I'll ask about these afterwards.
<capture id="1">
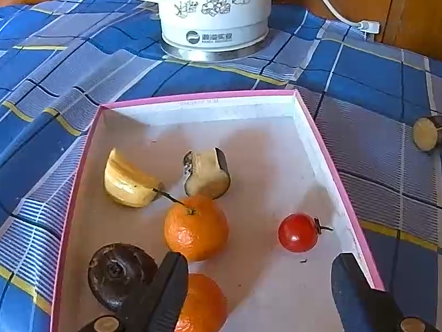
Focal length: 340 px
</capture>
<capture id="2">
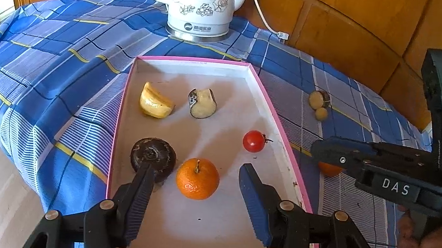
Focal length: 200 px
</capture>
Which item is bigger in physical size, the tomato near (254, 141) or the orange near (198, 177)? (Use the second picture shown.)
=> the orange
